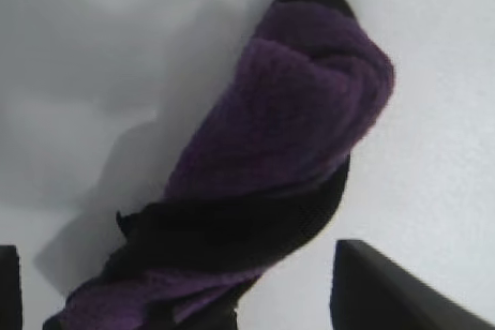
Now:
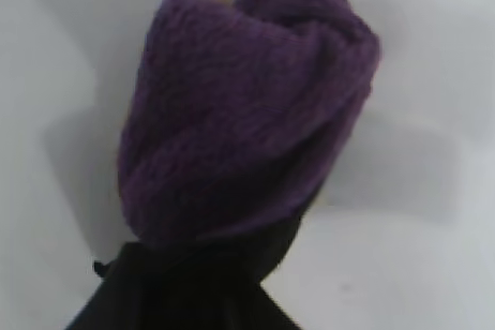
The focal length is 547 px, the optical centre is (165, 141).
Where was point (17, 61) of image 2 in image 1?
out of view
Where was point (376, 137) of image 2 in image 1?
out of view
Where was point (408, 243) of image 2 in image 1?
out of view
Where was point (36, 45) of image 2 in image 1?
out of view
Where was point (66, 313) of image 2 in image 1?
out of view
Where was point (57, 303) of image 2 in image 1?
out of view
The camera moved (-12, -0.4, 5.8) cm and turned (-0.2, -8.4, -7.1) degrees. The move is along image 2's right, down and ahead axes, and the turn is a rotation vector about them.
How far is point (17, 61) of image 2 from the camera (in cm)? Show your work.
Same point in image 1: out of view, so can't triangulate
Depth by eye ≈ 16.8 cm
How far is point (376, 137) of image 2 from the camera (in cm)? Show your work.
Same point in image 1: out of view, so can't triangulate
Depth by eye ≈ 14.2 cm
